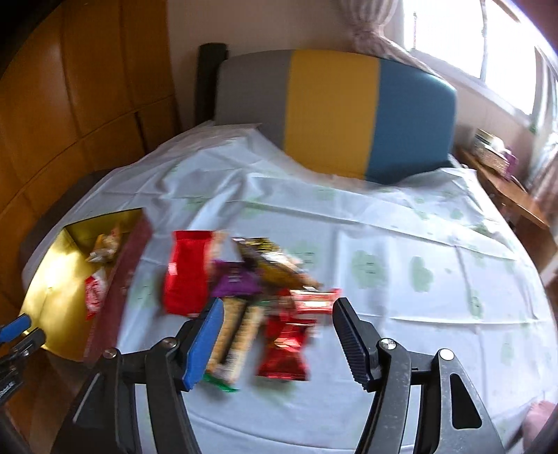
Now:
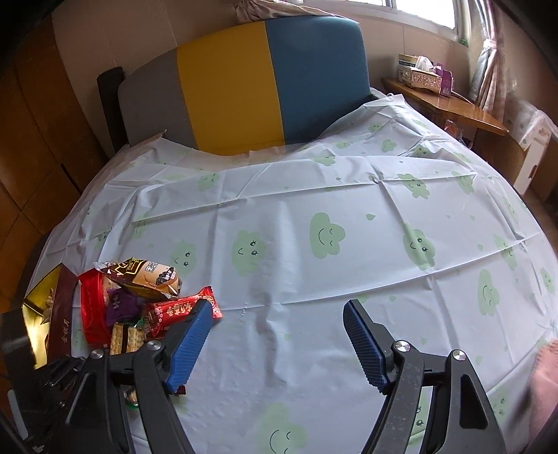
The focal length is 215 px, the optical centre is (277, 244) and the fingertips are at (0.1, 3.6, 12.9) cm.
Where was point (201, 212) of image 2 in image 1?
[320, 220]
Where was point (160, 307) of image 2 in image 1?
[298, 296]
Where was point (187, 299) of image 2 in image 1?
[324, 295]
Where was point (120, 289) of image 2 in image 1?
[240, 264]
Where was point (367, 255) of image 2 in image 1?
[444, 298]
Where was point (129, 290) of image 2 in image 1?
[257, 268]
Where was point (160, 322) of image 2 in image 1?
[297, 309]
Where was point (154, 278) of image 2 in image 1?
[291, 266]
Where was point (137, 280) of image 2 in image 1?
[278, 263]
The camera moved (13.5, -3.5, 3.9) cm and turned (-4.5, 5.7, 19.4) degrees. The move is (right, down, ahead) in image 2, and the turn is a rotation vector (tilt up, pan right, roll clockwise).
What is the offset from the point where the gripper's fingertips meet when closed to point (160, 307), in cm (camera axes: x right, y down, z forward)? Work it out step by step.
Same point in image 1: (298, 296)
Lens distortion: too large to triangulate
Estimated depth ≈ 18.9 cm
Right of the camera ≈ -11.9 cm
Down from the camera ≈ 6.5 cm
From the fingertips = (right, down, depth) - fingertips = (-11.9, 6.5, 18.9) - (0.1, 3.6, 12.9) = (-12.0, 2.9, 6.0) cm
Would the fingertips close on that exact spot? no
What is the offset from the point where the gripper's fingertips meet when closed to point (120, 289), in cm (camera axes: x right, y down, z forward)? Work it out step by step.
Same point in image 1: (240, 264)
Lens distortion: too large to triangulate
Estimated depth ≈ 21.8 cm
Right of the camera ≈ -20.1 cm
Down from the camera ≈ 5.8 cm
From the fingertips = (right, down, depth) - fingertips = (-20.1, 5.8, 21.8) - (0.1, 3.6, 12.9) = (-20.2, 2.2, 8.9) cm
Would the fingertips close on that exact spot? no
